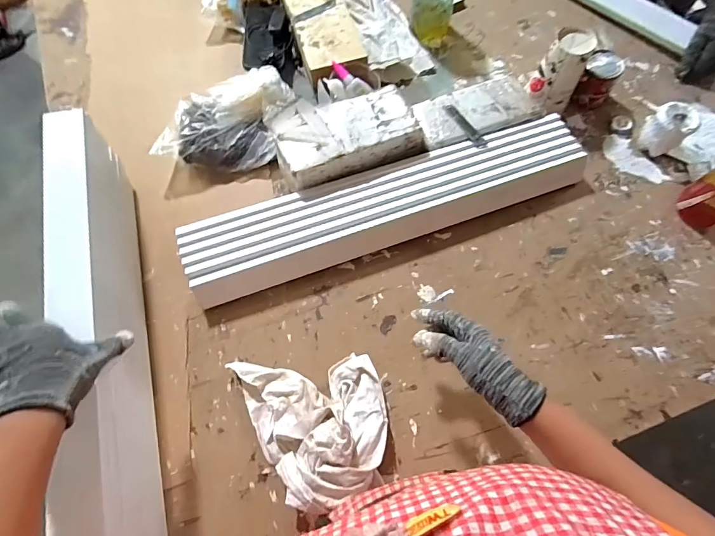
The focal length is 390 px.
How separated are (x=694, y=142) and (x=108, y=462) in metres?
1.003

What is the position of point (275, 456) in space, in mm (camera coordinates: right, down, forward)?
(-109, 249, 517)

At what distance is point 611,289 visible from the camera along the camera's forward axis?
0.616 meters

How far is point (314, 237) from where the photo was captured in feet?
2.077

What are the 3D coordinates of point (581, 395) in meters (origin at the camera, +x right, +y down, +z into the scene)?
(0.317, 0.181, 0.553)

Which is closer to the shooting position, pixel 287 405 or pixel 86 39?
pixel 287 405

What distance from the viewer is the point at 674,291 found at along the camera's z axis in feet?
2.008

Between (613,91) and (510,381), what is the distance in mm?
657

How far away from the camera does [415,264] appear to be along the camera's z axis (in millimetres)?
633

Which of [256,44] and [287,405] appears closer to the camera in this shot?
[287,405]

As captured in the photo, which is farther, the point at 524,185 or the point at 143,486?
the point at 524,185

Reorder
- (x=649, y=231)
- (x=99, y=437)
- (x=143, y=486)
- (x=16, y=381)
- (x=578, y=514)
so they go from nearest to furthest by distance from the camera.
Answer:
(x=578, y=514) → (x=16, y=381) → (x=99, y=437) → (x=143, y=486) → (x=649, y=231)

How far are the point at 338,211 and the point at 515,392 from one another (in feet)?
1.257

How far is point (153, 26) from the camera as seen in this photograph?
0.835 meters

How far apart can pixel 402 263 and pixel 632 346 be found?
362 mm

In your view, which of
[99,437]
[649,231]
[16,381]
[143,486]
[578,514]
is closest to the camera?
[578,514]

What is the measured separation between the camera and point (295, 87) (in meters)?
0.794

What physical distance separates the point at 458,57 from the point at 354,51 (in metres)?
0.238

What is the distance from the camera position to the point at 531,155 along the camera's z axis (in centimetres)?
66.2

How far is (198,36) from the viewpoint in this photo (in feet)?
2.727

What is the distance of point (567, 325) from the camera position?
0.592m

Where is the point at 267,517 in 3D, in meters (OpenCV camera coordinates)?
(-0.116, 0.320, 0.502)

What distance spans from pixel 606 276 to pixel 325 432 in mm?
496
